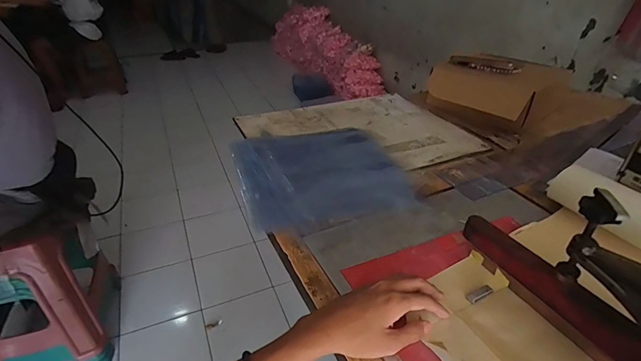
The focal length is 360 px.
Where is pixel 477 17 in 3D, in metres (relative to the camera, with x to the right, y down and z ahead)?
(0.880, -0.915, 2.024)

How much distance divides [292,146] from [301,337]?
41.8 cm

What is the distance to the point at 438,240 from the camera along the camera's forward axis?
537 mm

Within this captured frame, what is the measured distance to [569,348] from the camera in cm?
39.8

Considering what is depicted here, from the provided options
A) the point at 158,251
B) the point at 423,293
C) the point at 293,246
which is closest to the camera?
the point at 423,293

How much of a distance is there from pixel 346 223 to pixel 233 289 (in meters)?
1.106

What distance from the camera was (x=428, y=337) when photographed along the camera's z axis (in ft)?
1.316

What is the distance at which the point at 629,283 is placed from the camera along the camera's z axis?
1.059 ft

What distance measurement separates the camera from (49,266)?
3.313 feet

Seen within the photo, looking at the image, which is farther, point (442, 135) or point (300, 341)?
point (442, 135)

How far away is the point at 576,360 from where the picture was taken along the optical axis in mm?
386

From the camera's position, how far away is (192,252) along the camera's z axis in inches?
64.93

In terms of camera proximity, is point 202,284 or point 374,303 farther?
point 202,284

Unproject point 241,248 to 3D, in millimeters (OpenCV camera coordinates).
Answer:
(-363, 312, 1668)

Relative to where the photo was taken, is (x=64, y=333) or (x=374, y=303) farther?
(x=64, y=333)

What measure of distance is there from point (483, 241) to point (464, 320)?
0.107 metres

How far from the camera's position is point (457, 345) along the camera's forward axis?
15.53 inches

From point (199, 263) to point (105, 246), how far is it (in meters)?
0.485

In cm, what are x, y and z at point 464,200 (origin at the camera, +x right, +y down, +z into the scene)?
(24.9, 3.5, 62.5)

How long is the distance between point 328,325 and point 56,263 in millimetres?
990

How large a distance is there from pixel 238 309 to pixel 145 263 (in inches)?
19.12

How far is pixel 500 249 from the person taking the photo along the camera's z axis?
0.455 m

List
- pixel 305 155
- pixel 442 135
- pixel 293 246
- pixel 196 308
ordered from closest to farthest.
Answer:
pixel 293 246
pixel 305 155
pixel 442 135
pixel 196 308
